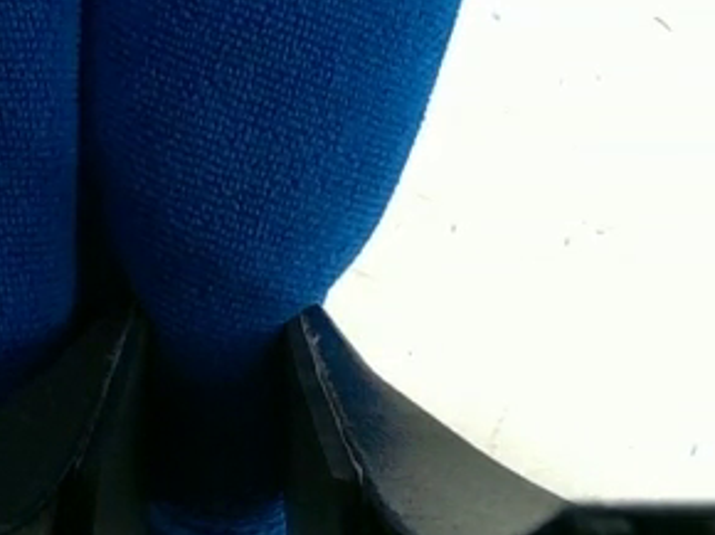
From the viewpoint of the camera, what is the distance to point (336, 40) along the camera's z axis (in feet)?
0.41

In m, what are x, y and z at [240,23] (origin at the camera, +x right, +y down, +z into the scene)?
(-0.015, -0.031, 0.122)

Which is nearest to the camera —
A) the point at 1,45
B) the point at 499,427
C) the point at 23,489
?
the point at 23,489

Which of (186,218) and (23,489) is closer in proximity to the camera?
(23,489)

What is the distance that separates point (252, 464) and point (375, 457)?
6.1cm

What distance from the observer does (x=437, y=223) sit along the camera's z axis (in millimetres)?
221

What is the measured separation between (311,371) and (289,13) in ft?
0.15

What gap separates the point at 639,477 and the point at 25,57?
0.812 ft

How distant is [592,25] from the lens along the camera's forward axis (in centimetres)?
24.8

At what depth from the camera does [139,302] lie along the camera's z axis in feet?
0.44

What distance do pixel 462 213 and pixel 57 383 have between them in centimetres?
13.9

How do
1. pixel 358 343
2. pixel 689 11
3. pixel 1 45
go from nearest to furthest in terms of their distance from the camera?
pixel 1 45 → pixel 358 343 → pixel 689 11

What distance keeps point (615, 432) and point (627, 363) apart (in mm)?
21

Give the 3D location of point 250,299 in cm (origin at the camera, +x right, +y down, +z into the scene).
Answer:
(-1.5, 0.4, 13.1)

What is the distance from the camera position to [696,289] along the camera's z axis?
0.31 m

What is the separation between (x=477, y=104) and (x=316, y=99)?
10.3 cm

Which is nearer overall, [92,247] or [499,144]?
[92,247]

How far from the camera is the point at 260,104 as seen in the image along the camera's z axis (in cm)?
12.4

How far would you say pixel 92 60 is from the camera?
0.13m

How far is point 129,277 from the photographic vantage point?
0.13m

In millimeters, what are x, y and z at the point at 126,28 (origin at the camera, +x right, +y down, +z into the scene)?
(-30, -31, 123)

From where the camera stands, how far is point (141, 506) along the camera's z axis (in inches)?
5.03

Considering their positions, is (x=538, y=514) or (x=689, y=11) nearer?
(x=538, y=514)
